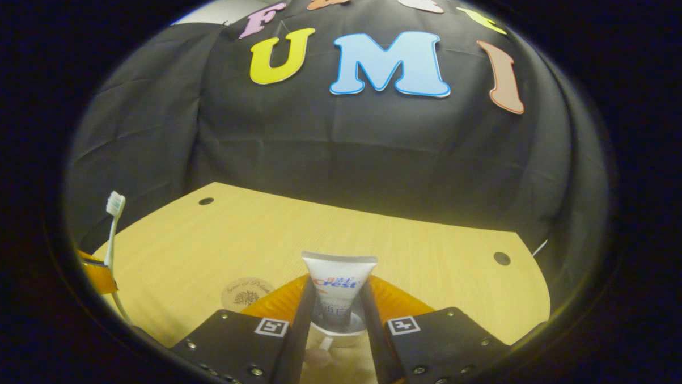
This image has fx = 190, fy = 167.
### What's the depth of the point at (352, 89) in this frame (cm)?
I'd estimate 44.6 cm.

### What's the depth of the toothpaste tube at (337, 288) in this frame (cm)?
I'd estimate 11.1 cm.

### Pick the farther one: the point at (423, 286) or the point at (398, 235).
The point at (398, 235), by depth.

